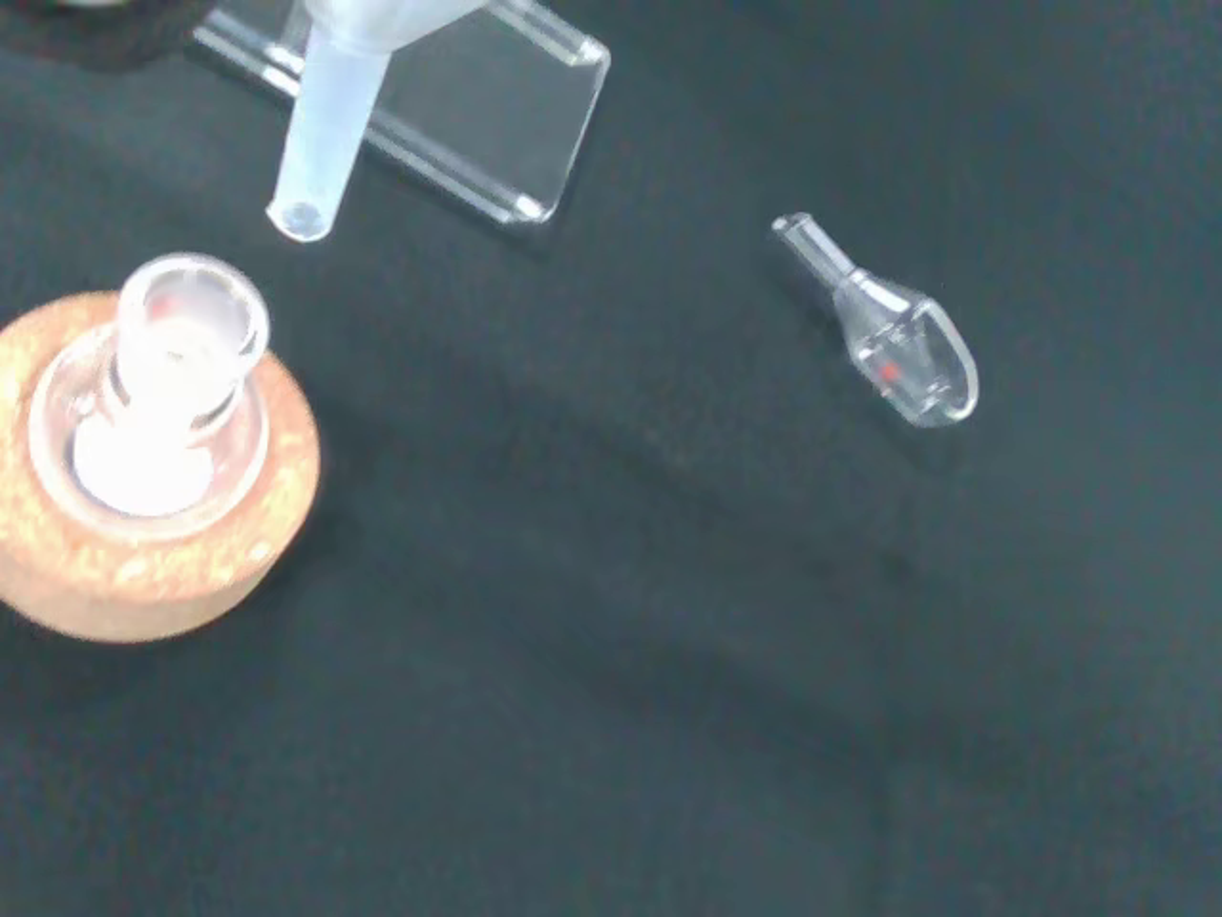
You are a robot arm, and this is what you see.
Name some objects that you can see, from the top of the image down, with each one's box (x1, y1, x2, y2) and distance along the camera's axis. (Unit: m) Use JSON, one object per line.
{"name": "clear acrylic stand", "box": [197, 0, 611, 227], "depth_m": 0.420}
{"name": "small pear-shaped glass flask", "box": [773, 214, 980, 428], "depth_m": 0.462}
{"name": "small pear-shaped glass flask", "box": [29, 254, 269, 543], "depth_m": 0.251}
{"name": "round cork stand", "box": [0, 292, 321, 644], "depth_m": 0.252}

